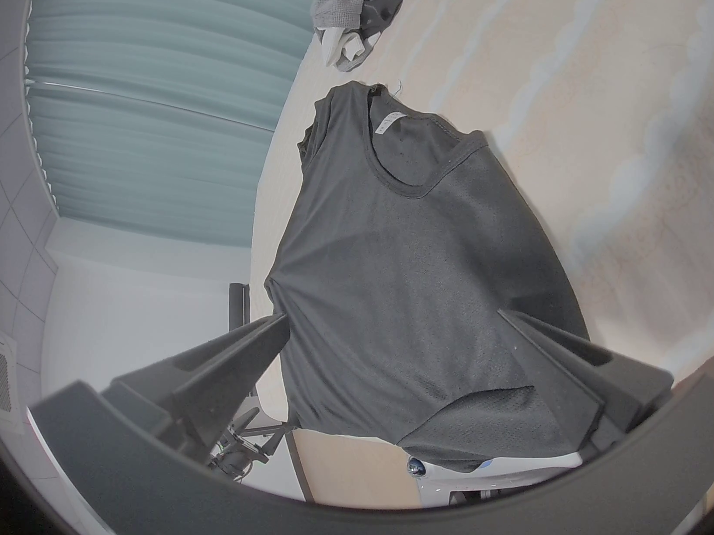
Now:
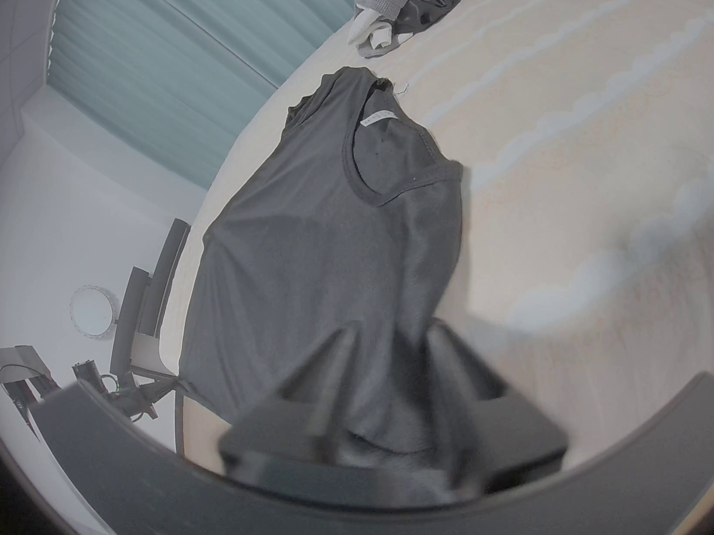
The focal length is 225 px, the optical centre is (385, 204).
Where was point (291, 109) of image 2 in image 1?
[300, 145]
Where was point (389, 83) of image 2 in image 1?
[382, 87]
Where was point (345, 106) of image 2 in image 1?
[351, 123]
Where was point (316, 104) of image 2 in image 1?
[322, 131]
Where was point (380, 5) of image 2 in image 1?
[341, 20]
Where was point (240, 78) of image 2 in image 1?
[236, 136]
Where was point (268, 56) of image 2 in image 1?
[252, 106]
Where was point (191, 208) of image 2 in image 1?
[241, 268]
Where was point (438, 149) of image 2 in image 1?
[454, 128]
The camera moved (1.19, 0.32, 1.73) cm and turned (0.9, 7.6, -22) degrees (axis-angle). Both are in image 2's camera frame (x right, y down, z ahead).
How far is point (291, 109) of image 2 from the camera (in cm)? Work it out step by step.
Match in image 1: (300, 145)
Lens distortion: too large to triangulate
Depth ≈ 43.1 cm
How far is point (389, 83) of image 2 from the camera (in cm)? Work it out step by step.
Match in image 1: (382, 87)
Lens distortion: too large to triangulate
Depth ≈ 24.5 cm
